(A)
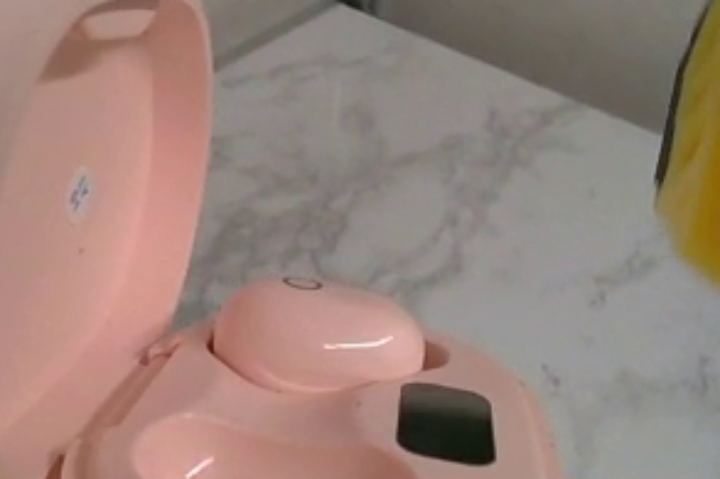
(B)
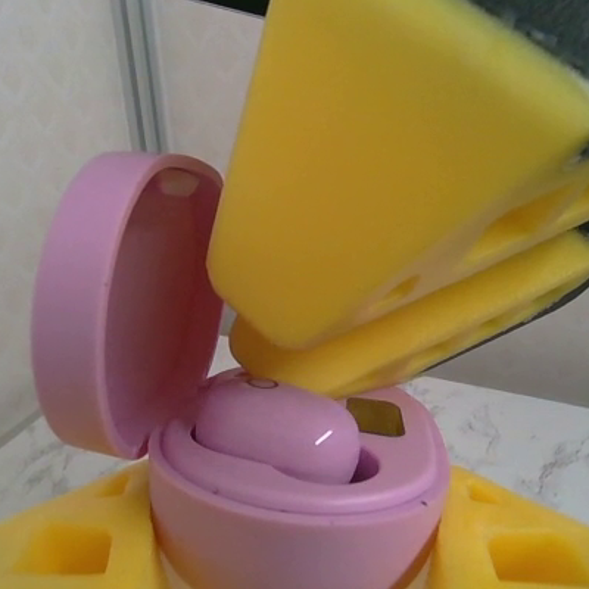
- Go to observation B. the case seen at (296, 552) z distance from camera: 5.9 centimetres
